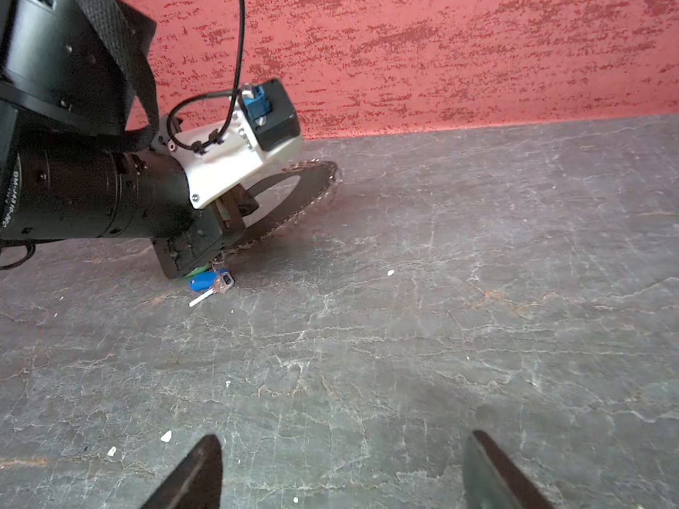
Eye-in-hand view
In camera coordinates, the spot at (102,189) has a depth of 205 millimeters.
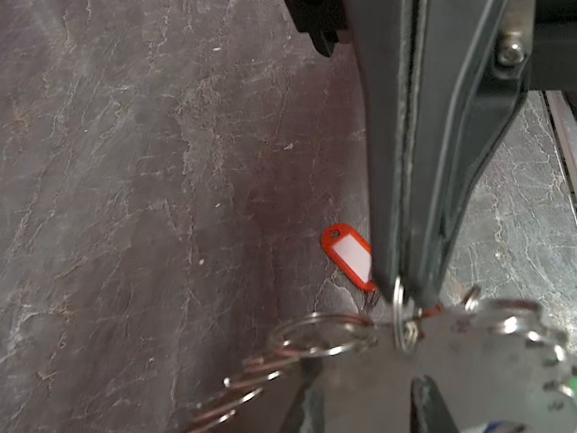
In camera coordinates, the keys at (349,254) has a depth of 271 millimeters.
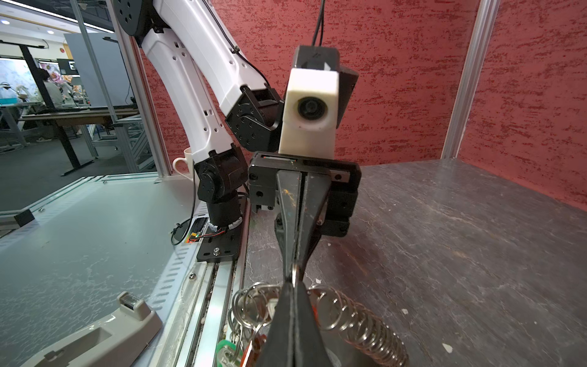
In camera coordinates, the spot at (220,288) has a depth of 305 millimeters.
